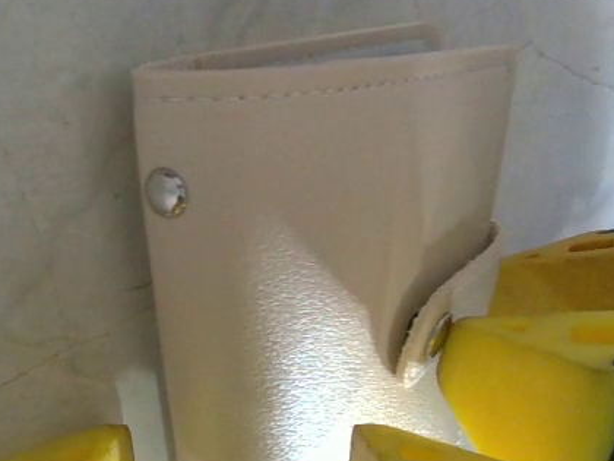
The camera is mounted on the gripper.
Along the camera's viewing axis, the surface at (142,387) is 0.095 m out.
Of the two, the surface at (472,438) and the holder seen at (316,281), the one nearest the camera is the holder seen at (316,281).
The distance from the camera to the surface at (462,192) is 0.110 m.
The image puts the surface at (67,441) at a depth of 0.079 m.
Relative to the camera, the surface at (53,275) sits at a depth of 0.079 m.
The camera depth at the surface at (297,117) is 0.077 m.
